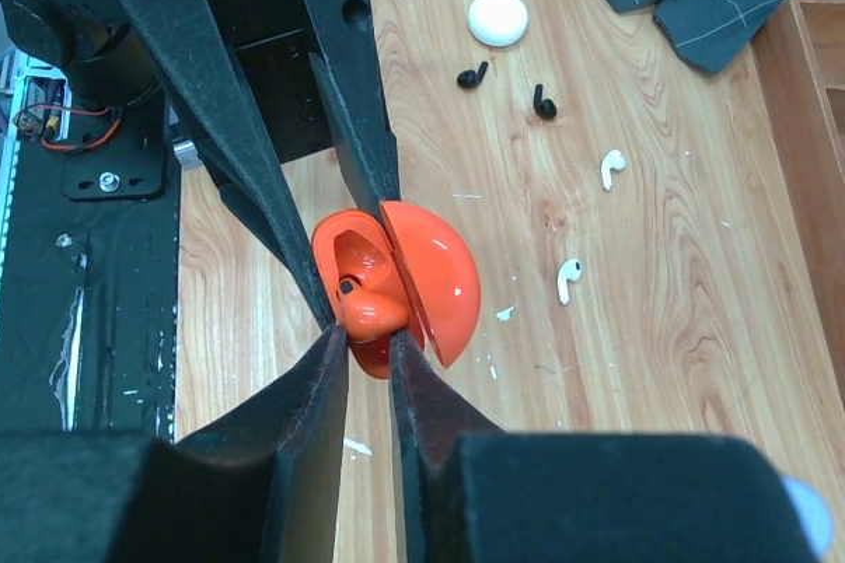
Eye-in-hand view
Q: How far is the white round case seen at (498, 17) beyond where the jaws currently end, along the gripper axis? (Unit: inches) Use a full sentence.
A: The approach-axis offset between the TCP and the white round case seen at (498, 17) is 14.3 inches.
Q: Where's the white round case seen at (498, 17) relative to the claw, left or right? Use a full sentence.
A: The lateral correction needed for the white round case seen at (498, 17) is to the right.
